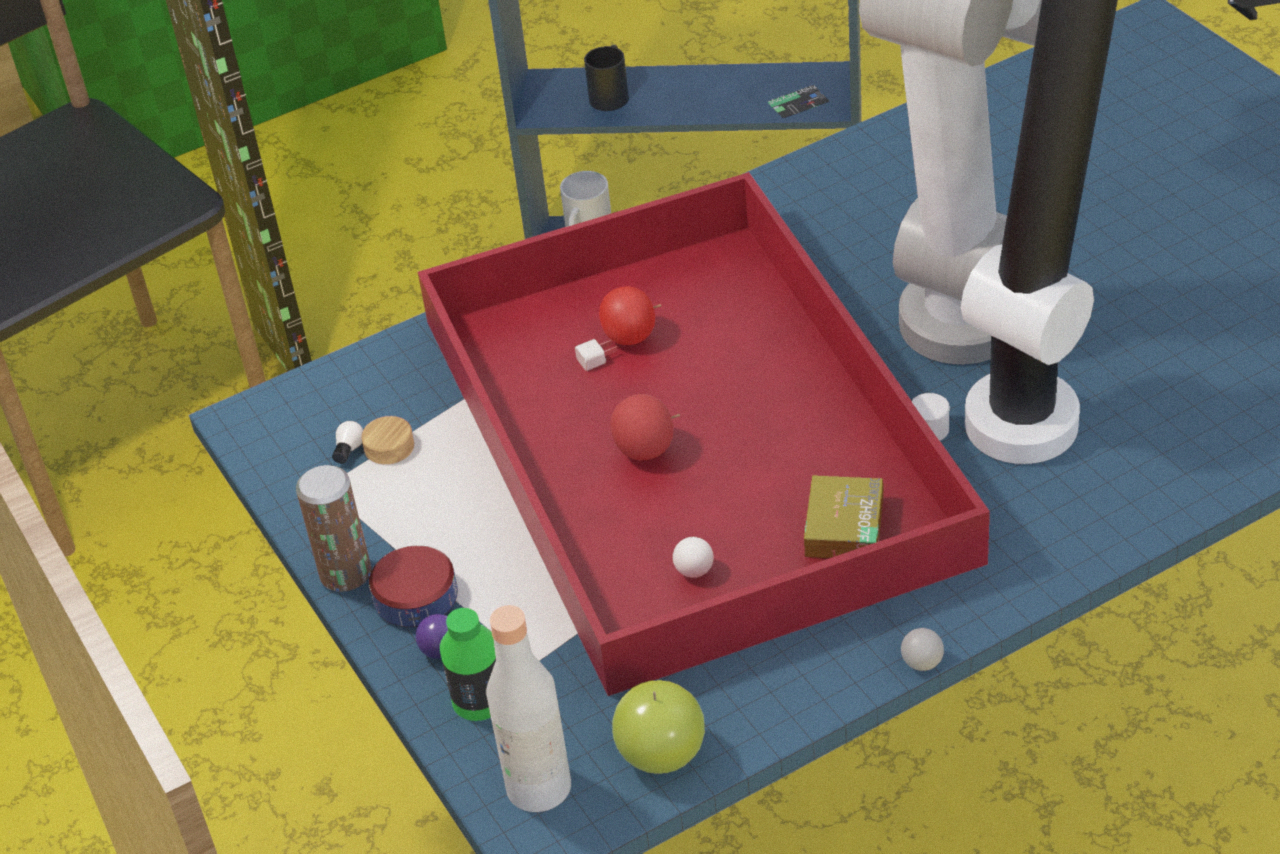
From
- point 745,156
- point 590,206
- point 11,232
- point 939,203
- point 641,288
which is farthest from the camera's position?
point 745,156

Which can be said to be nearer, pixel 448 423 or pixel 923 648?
pixel 923 648

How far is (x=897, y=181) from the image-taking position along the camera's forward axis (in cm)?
265.2

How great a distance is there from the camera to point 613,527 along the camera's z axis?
227.4cm

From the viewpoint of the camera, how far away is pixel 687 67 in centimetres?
369.4

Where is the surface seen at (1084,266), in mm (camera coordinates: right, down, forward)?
(500, -180, 2511)

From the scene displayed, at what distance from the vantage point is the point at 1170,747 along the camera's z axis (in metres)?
3.012

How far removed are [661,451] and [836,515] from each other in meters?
0.207

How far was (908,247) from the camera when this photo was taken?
2361mm

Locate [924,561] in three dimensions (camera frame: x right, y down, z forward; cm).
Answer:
(27.5, 13.0, 216.0)

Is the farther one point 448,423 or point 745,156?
point 745,156

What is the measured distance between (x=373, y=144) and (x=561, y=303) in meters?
1.725

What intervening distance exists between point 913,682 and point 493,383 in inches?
24.24

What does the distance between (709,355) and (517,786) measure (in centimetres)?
62.7

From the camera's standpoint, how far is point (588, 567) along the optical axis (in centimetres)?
223.7

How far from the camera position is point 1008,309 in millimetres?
2181

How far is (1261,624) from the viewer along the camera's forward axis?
3153 mm
